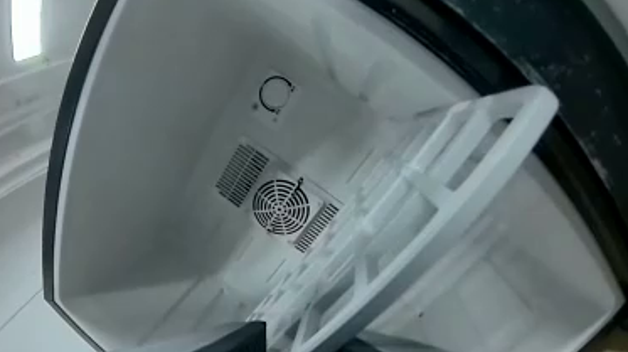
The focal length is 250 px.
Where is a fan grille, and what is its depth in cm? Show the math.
Pixel: (280, 202)
Edges: (253, 208), (308, 208)
Span in pixels = 308 - 253 = 55 px
Physical span ≈ 8.0 cm
Depth = focal length * physical span / span in pixels = 250 * 8.0 / 55 = 36.4 cm
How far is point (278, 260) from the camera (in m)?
0.381
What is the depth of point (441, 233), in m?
0.072
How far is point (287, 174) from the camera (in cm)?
34.0
